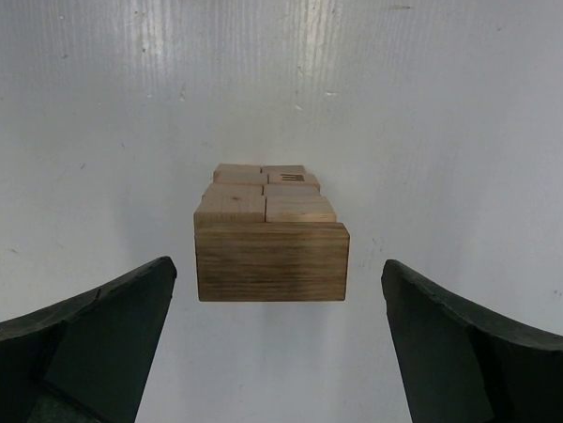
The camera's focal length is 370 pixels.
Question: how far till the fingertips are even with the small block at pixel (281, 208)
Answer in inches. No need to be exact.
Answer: Around 1 in to go.

